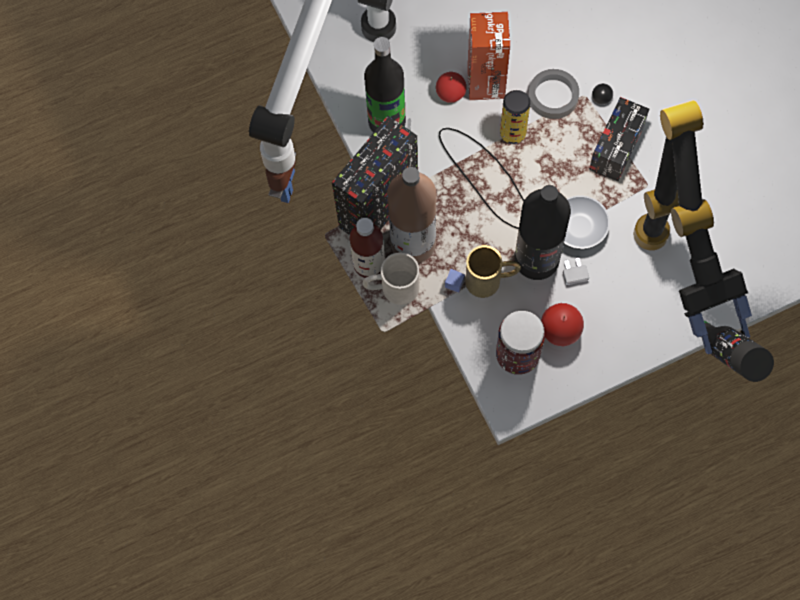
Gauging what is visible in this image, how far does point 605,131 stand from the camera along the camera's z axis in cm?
272.2

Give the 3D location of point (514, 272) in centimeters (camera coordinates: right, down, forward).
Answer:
(21.7, -5.2, 266.0)

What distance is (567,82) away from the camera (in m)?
2.829

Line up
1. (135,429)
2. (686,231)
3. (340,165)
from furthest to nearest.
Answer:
1. (340,165)
2. (135,429)
3. (686,231)

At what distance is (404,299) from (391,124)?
333 mm

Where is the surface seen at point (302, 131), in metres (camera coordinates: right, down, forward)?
(-0.265, -0.458, 3.814)

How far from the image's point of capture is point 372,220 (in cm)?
265.4

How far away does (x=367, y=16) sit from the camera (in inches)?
112.86

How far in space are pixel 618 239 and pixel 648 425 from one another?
3.019 feet

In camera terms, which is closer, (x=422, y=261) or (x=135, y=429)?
(x=422, y=261)

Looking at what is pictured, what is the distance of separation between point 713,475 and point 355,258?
1300mm

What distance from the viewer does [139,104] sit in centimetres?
385.3

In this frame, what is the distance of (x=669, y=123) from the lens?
231.0 centimetres

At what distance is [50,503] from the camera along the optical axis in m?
3.480

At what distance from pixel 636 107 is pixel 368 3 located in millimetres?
563

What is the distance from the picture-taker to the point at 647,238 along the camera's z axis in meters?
2.687

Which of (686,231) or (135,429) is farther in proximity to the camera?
(135,429)
